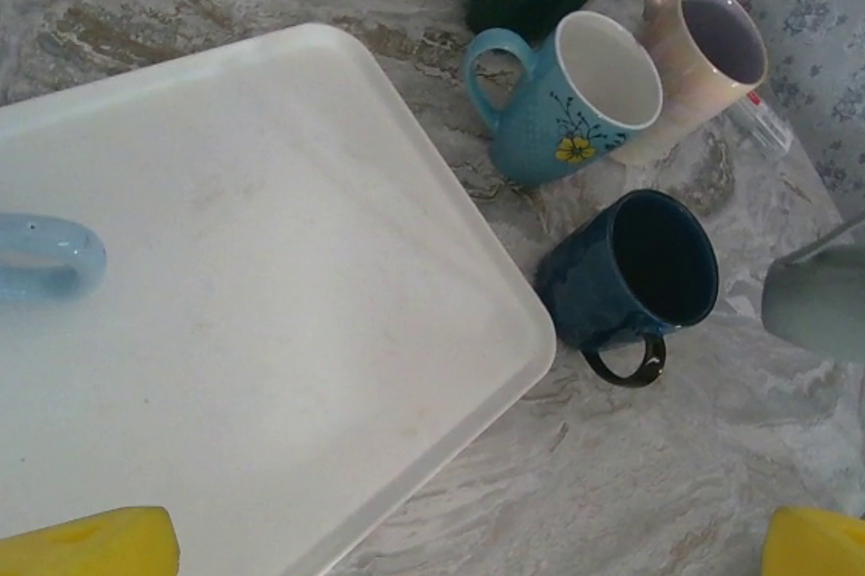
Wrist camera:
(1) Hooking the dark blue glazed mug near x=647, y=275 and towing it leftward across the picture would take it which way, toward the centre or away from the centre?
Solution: toward the centre
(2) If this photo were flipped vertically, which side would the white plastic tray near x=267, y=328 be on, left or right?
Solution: left
